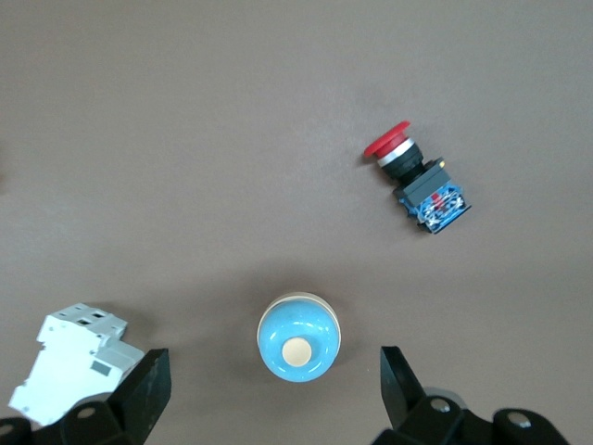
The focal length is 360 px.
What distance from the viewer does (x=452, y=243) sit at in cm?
27.7

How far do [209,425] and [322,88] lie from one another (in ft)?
0.927

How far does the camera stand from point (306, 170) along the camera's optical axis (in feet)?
0.912

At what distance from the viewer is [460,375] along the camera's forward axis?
0.281m

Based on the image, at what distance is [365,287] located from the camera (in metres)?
0.280

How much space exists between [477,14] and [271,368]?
305 millimetres

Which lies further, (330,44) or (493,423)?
(330,44)

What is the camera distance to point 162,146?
0.919 feet

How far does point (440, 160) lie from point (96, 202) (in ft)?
0.860

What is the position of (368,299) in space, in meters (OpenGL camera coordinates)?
(0.055, -0.059, -0.281)

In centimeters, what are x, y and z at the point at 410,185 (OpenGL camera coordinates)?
(7.7, 2.6, -24.7)

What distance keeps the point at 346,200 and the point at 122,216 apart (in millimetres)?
177

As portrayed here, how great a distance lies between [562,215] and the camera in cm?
27.3

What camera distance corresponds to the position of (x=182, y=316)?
0.285 meters

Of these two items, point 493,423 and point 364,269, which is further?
point 364,269

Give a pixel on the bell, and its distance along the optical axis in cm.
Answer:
(299,336), 24.6 cm

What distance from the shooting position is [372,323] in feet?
0.923
